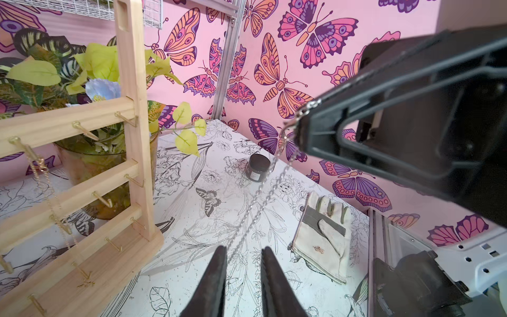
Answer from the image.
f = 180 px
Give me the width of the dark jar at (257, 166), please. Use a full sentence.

To fit around the dark jar at (257, 166), the fingers should spread 6.5 cm.

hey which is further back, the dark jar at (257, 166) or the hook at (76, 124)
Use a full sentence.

Comparing the hook at (76, 124) and the dark jar at (257, 166), the more distant object is the dark jar.

